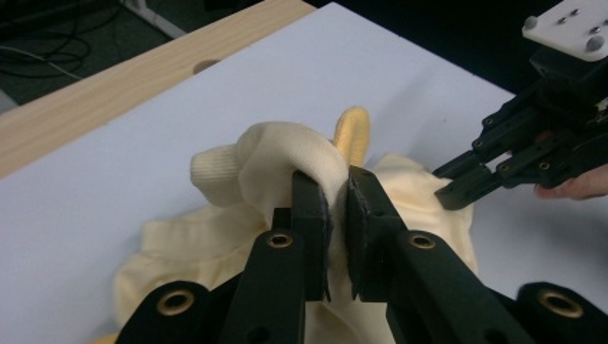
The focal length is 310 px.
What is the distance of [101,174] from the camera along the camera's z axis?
267 millimetres

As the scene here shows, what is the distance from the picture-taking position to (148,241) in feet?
0.777

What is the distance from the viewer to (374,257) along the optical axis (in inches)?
3.07

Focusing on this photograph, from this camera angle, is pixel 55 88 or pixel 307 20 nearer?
pixel 307 20

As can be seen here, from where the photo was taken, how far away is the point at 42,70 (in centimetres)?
127.7

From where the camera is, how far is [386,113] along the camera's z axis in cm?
36.8

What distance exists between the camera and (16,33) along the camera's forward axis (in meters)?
1.370

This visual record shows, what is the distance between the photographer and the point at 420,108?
38.2 centimetres

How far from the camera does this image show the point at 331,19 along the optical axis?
477 mm

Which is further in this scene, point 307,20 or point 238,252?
point 307,20

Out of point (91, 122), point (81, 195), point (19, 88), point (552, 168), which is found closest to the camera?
point (552, 168)

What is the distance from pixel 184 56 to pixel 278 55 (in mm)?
126

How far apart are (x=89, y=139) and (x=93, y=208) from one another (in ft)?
0.252

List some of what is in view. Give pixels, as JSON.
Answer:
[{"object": "ribbed cuff", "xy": [215, 168]}]

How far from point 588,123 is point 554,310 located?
194mm

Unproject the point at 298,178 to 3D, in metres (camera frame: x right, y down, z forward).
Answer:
(-0.002, 0.002, 0.101)

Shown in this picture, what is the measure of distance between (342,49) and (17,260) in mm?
407

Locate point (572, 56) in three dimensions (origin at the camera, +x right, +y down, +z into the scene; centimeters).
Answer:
(15.6, -6.7, 18.0)
